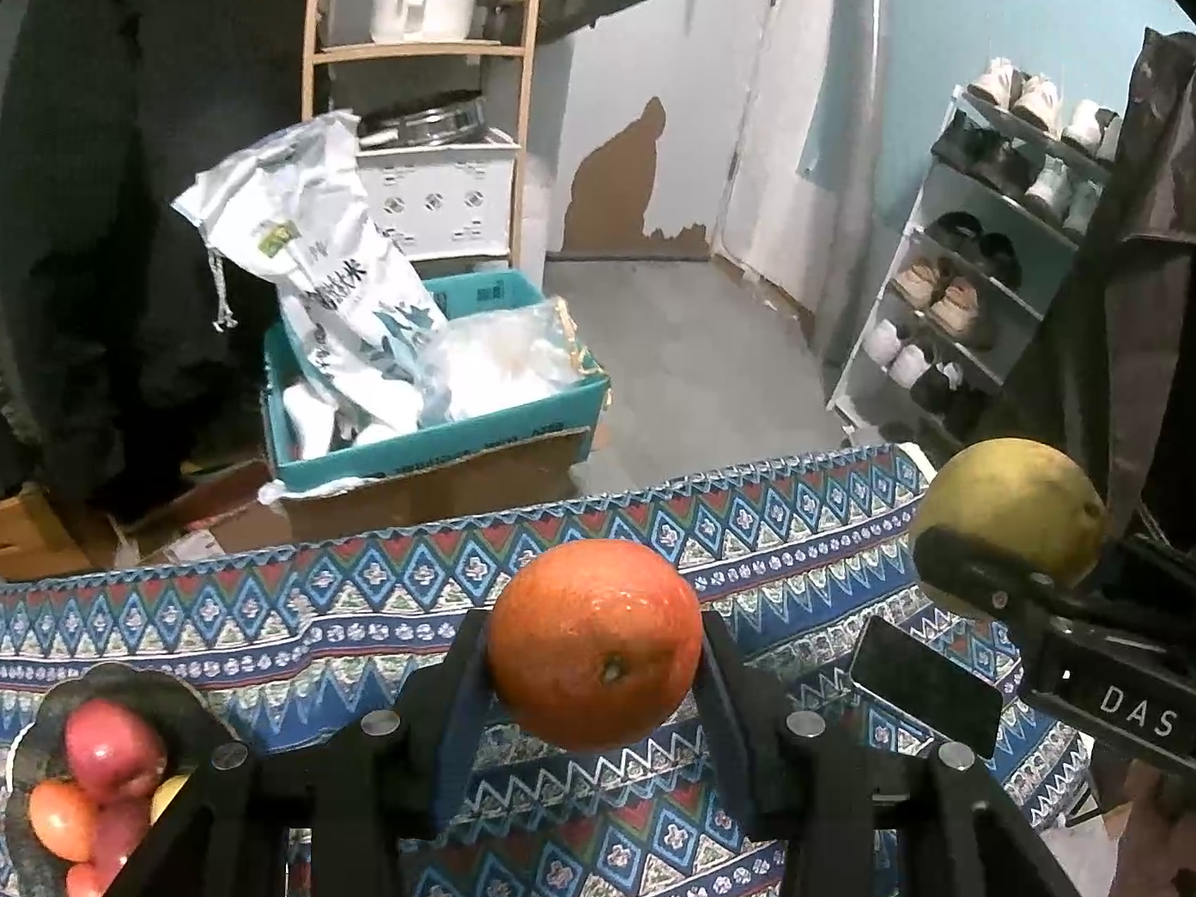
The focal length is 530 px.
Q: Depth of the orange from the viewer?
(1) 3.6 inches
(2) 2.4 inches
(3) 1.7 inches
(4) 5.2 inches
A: 1
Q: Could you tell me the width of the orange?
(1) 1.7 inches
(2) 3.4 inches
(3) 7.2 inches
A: 1
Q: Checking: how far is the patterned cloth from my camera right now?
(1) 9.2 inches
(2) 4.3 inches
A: 1
